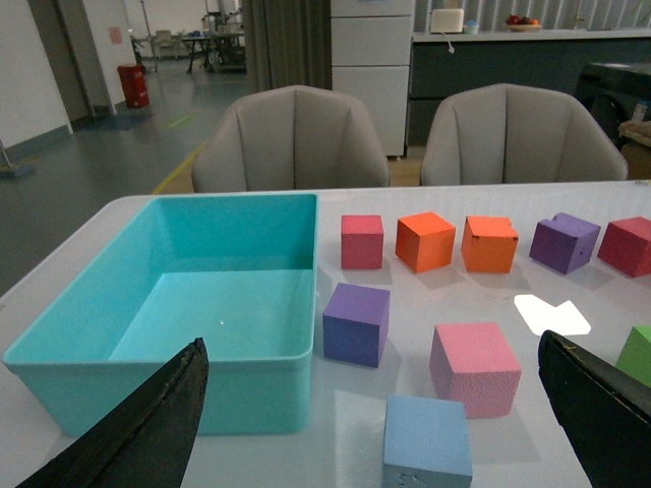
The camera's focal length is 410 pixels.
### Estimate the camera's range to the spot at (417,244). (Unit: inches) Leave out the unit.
21.8

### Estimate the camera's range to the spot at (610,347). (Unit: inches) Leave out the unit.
17.6

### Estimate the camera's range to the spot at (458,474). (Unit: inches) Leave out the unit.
10.4

